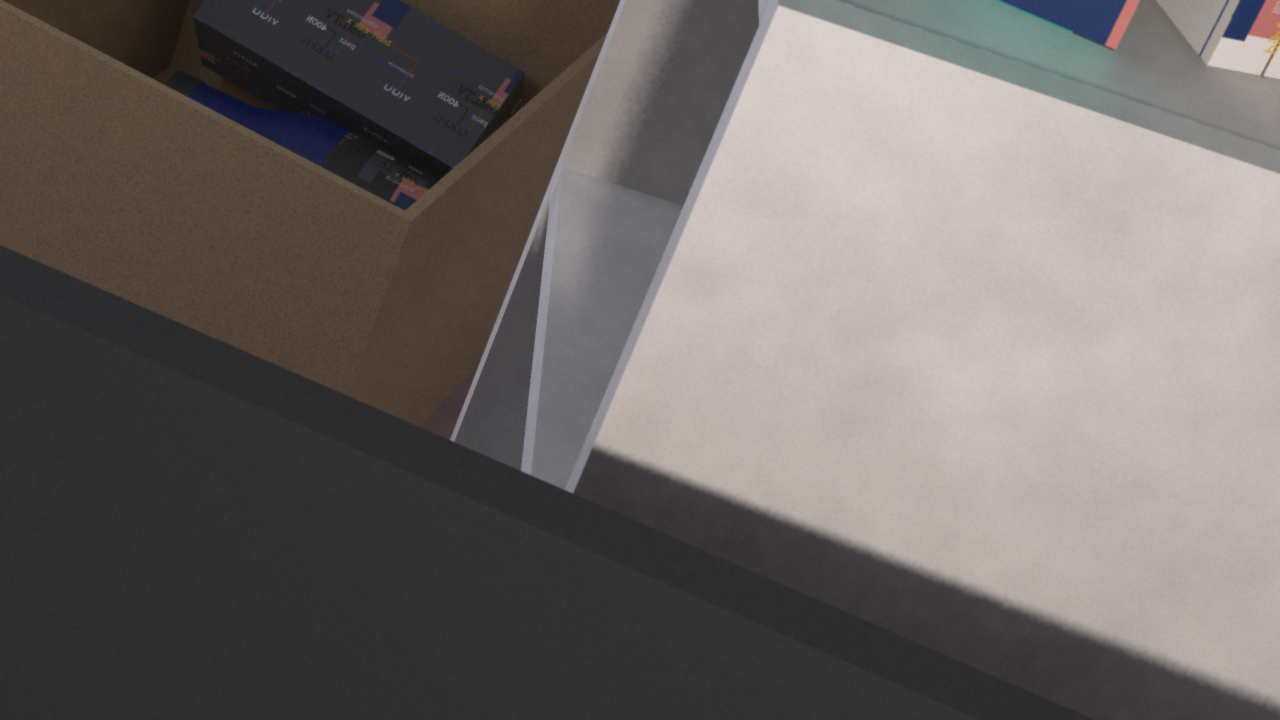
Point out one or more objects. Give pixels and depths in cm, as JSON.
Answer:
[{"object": "box", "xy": [365, 71], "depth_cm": 177.0}]

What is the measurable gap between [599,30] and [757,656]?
1095mm

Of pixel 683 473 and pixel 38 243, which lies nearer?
pixel 683 473

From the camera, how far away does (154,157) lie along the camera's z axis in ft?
4.73

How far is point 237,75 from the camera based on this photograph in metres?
1.82

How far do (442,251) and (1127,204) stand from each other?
2.597 feet

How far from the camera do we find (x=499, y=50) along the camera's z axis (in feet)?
5.91

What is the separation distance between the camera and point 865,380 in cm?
77.1

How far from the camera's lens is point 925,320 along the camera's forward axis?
760mm

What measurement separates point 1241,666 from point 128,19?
111.4 cm

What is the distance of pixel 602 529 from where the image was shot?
2.351 feet

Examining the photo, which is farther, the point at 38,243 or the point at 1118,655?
the point at 38,243

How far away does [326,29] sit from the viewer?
70.01 inches

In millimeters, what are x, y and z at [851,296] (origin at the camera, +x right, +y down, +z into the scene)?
(55, -17, 757)

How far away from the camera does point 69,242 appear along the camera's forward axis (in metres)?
1.48

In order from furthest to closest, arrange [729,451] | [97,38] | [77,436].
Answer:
[97,38]
[729,451]
[77,436]

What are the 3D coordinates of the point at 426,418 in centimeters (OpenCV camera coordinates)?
(-12.3, 3.4, 166.8)

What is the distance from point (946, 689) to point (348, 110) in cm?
110.9
